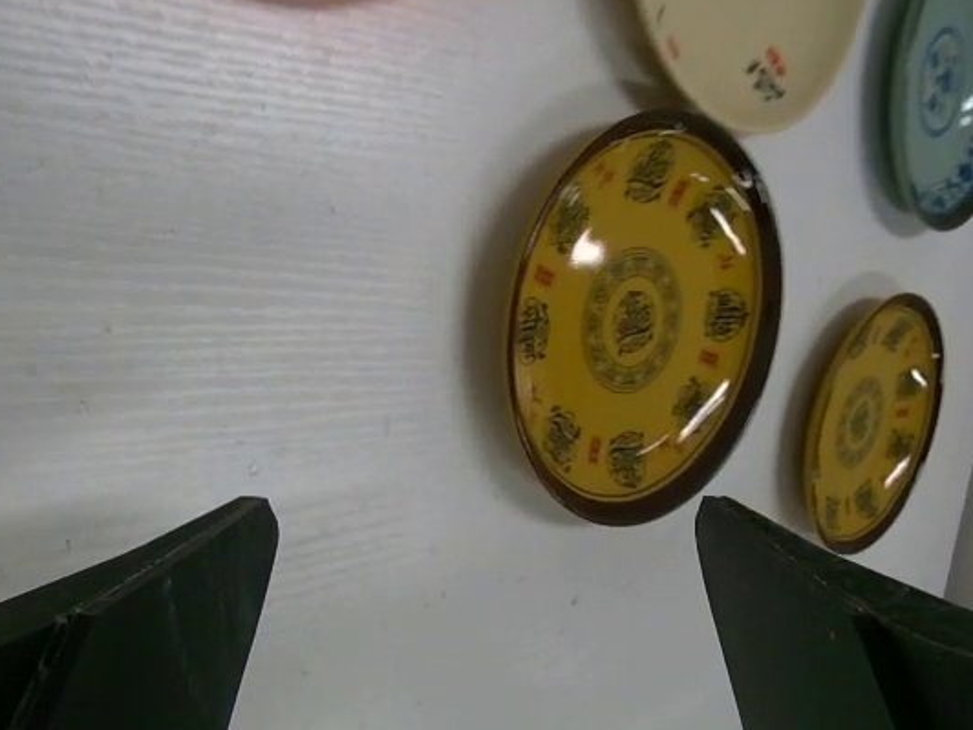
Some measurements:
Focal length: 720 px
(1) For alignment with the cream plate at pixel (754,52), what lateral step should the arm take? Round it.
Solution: Maybe 0.10 m to the right.
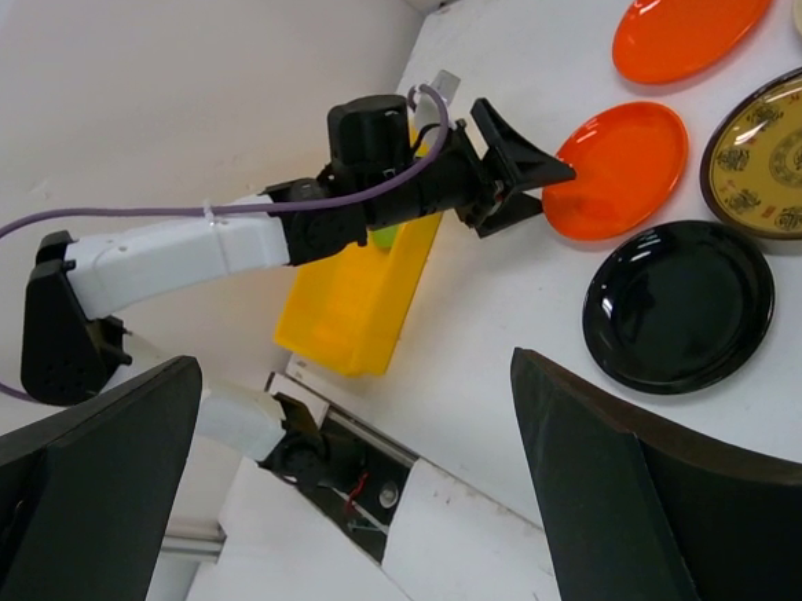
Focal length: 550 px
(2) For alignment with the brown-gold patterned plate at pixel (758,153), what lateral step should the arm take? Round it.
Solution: Maybe 0.32 m to the right.
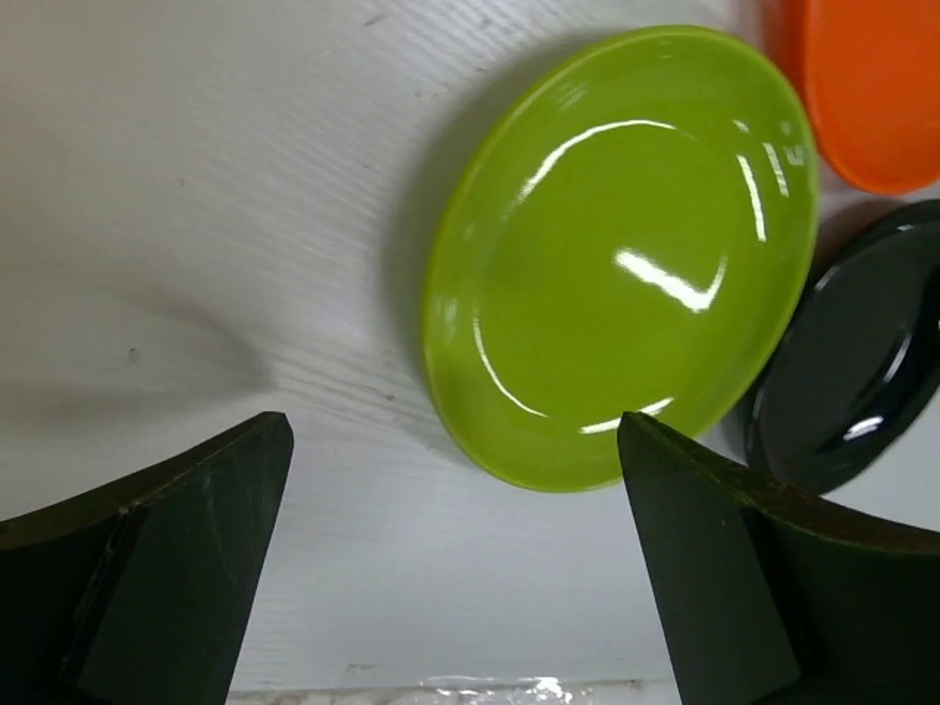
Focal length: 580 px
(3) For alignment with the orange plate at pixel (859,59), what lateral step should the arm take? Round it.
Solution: Maybe 0.14 m to the right.
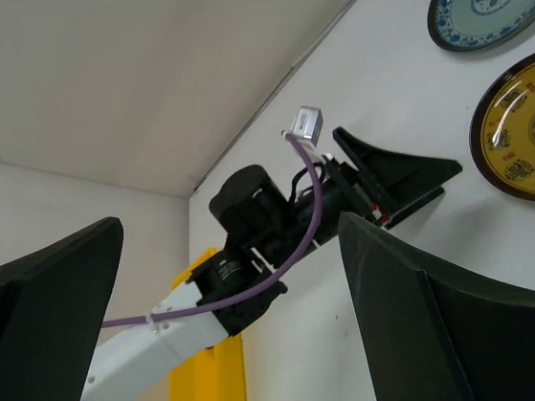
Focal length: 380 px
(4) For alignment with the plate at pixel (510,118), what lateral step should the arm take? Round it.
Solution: Maybe 0.28 m to the right.
